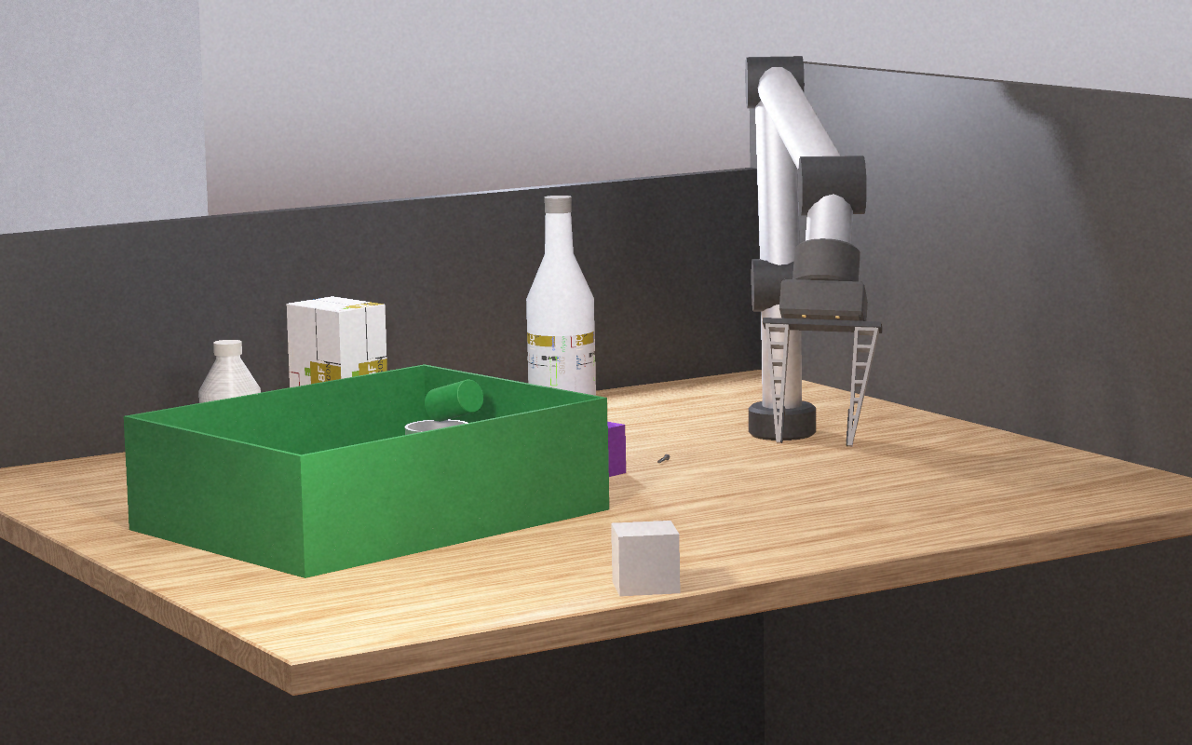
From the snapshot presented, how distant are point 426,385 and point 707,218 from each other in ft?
2.172

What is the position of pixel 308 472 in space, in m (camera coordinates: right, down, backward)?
(-0.275, 0.096, -2.890)

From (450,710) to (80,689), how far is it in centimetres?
50.0

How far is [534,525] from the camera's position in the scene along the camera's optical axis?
309.7 centimetres

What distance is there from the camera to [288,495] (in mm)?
2904

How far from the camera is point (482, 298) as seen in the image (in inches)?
147.07

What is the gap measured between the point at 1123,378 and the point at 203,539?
1.043m

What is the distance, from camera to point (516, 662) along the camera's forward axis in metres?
3.837

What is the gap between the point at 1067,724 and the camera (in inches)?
137.61

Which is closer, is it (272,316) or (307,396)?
(307,396)

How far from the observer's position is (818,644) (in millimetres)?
3922

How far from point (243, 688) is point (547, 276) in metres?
0.676

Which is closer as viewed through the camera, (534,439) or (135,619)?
(534,439)

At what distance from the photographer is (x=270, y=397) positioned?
10.558 feet

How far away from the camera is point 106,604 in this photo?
11.591 feet

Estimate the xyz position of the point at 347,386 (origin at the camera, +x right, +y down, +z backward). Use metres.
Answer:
(-0.271, 0.016, -3.288)
